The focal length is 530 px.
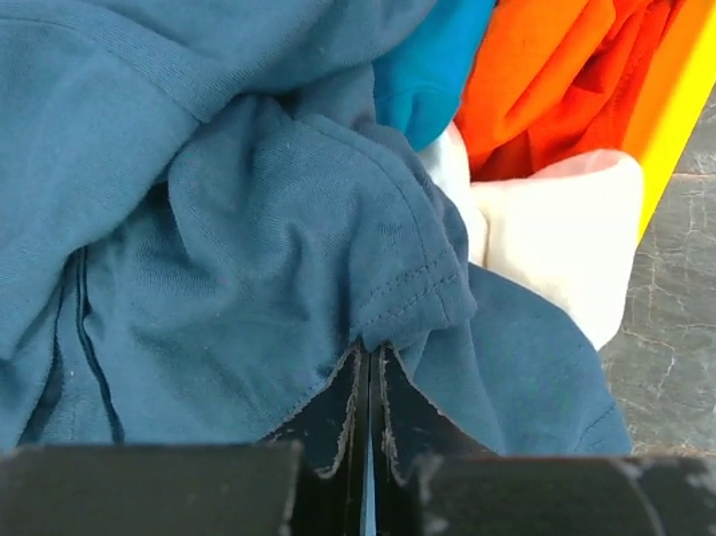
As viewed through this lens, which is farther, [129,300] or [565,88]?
[565,88]

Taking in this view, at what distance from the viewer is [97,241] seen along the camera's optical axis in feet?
0.451

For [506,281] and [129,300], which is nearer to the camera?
[129,300]

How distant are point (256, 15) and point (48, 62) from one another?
53 millimetres

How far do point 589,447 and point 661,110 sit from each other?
118mm

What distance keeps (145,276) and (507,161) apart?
0.147 m

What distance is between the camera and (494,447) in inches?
6.02

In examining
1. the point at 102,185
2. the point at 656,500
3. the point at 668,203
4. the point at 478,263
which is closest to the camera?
the point at 656,500

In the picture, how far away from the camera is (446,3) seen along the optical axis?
17.1cm

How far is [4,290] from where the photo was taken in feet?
0.478

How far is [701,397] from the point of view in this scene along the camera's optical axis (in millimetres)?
230

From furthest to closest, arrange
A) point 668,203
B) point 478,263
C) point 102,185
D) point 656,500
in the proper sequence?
point 668,203 → point 478,263 → point 102,185 → point 656,500

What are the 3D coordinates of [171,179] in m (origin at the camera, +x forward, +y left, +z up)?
(0.126, 0.044, 0.021)

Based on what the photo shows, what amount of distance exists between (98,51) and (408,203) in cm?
8.0

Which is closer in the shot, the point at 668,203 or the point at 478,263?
the point at 478,263

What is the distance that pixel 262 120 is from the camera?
13.8 cm

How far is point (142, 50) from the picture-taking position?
121 mm

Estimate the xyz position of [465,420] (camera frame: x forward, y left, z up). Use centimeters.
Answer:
(15.3, -3.2, -4.5)

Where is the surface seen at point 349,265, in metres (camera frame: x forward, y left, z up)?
(0.133, 0.002, 0.001)

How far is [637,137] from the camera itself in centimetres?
18.8

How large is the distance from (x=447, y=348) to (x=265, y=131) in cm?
8.0

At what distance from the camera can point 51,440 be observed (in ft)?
0.538

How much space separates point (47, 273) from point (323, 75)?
91 mm
